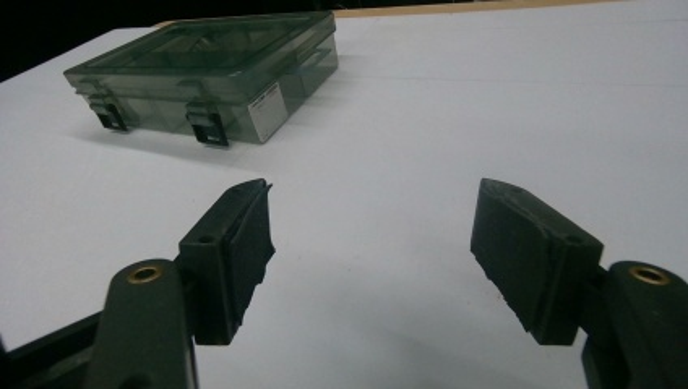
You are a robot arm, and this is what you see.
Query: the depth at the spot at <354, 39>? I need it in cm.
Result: 36.6 centimeters
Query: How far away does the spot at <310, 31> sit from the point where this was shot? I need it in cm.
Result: 26.5 centimeters
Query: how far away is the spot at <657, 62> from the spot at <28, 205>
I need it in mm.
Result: 440 millimeters
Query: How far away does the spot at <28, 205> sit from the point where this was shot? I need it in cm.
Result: 24.6 centimeters
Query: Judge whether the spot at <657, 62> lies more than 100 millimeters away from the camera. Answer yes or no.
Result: yes
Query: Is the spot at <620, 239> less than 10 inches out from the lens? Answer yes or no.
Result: yes
